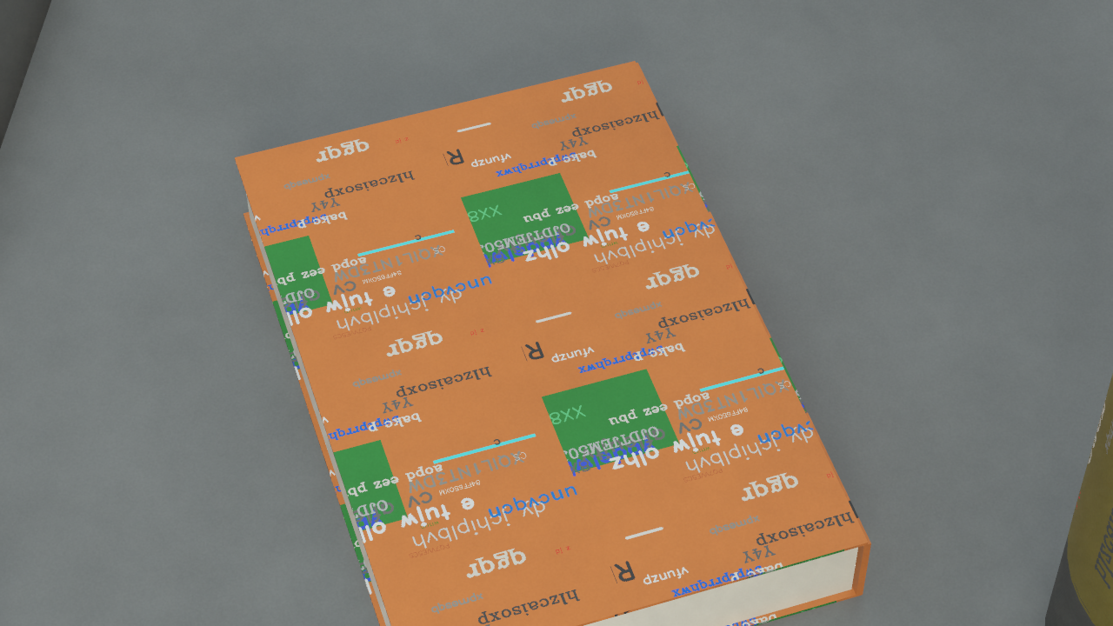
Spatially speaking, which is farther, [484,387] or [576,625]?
[484,387]

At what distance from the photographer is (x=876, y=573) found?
684 mm

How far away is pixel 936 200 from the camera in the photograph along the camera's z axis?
2.516 ft

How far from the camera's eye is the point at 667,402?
687 mm

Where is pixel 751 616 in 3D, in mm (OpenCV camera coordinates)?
(52, 81, 673)

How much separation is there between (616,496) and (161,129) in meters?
0.212

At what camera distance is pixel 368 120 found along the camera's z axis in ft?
2.588

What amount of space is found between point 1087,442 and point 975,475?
35 millimetres

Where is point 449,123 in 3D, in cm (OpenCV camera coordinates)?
(-3.2, -5.7, 75.2)

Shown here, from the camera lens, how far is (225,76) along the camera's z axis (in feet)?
2.627

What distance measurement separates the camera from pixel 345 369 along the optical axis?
27.35 inches

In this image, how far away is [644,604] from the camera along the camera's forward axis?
2.123 ft

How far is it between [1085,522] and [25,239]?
33.1cm

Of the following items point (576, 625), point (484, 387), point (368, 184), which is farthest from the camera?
point (368, 184)

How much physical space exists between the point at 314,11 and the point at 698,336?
7.75 inches

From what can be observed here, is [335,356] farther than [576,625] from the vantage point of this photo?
Yes

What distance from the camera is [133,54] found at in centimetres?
80.7

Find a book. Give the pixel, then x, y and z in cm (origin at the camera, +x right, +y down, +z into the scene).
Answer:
(545,370), at (-0.3, 1.6, 69.4)
